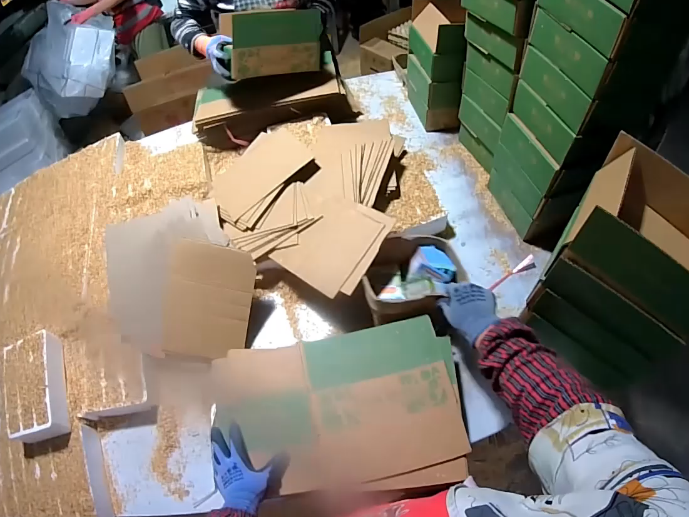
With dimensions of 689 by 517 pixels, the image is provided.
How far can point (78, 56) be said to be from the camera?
134.8 cm

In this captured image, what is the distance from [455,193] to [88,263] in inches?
39.00

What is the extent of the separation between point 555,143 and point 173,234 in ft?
2.626

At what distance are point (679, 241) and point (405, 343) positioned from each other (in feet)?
4.414

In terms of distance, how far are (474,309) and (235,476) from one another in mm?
483

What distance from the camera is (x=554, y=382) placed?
1.330ft

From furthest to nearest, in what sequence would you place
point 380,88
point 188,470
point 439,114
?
1. point 380,88
2. point 439,114
3. point 188,470

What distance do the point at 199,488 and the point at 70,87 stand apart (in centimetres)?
187.3

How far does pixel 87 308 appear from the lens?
30.38 inches

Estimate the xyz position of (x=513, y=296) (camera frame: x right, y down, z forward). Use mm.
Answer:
(385, 90, 818)

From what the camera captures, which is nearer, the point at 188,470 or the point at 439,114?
the point at 188,470

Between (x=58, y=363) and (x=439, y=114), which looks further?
(x=439, y=114)

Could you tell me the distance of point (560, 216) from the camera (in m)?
0.768

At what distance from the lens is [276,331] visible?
0.814 metres

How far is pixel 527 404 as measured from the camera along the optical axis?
422 millimetres

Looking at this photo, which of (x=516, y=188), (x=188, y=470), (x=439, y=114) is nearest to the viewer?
(x=188, y=470)

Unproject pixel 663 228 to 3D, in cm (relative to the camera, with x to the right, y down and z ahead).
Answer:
(50.5, -4.0, 45.2)

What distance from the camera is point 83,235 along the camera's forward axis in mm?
906

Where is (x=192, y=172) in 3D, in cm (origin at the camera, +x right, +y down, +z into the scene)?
(-41.8, -23.0, 97.4)

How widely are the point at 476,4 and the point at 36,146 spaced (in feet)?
8.142

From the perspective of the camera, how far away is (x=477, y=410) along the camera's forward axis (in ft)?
2.273

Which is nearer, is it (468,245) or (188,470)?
(188,470)

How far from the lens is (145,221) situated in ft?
2.559
